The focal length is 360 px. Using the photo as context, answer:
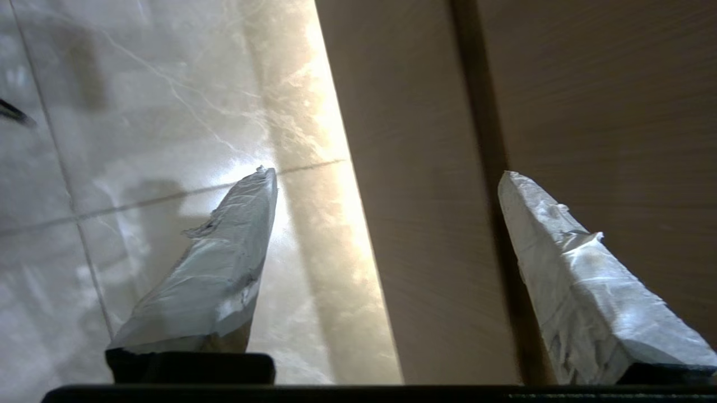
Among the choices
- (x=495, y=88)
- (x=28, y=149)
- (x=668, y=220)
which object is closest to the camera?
(x=668, y=220)

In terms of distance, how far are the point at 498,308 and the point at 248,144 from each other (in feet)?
1.71

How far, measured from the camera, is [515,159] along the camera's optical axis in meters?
0.24

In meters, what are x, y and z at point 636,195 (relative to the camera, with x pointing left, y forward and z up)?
(-0.134, 0.172, 0.003)

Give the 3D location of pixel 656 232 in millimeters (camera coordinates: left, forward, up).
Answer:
(-140, 168, -15)

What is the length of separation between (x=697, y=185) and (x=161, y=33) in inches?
28.20

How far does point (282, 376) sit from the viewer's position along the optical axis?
68.5 cm

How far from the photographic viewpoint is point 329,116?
0.72 meters

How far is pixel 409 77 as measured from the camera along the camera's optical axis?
1.074 feet

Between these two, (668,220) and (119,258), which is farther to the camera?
(119,258)

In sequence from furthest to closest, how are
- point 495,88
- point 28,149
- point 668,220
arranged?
point 28,149
point 495,88
point 668,220

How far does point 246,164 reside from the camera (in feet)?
2.16

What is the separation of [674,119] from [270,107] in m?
0.62

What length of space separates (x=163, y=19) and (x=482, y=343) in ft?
2.24

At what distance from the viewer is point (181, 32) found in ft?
2.03

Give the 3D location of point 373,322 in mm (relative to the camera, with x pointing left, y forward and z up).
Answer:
(-29, 752, -252)

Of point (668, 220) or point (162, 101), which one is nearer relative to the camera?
point (668, 220)

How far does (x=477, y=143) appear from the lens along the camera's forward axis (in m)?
0.27

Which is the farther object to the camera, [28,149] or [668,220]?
[28,149]

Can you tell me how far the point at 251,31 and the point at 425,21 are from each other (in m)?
0.48

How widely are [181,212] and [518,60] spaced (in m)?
0.58

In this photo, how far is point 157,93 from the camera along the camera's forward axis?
605 millimetres

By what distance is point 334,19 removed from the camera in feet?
1.46
